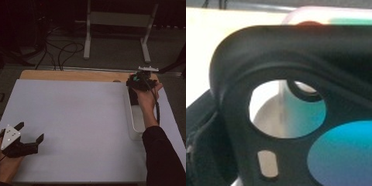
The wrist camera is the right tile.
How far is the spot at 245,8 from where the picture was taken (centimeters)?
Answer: 127.8 cm
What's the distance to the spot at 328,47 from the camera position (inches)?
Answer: 2.5 in
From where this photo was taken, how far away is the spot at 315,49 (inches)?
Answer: 2.5 in
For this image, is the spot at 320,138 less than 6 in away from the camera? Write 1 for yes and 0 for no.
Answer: 1
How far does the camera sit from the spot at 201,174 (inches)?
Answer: 2.9 in
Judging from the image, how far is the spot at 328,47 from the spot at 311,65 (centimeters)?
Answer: 0.6 cm
